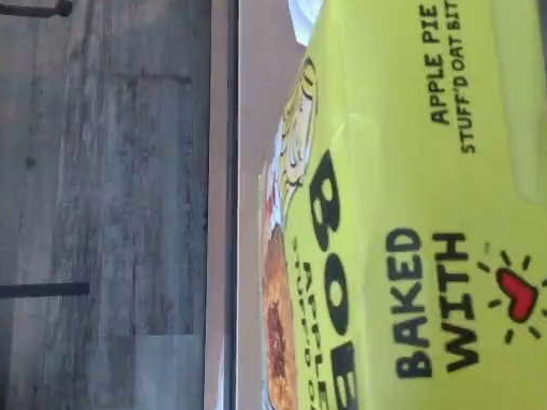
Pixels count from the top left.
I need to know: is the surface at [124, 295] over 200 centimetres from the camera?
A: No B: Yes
A
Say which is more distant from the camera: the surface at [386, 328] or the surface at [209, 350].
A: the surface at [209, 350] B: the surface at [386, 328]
A
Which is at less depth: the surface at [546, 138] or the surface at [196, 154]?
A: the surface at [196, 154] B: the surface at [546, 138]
B
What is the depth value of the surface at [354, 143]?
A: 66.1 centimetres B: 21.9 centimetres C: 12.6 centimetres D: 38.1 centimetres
C
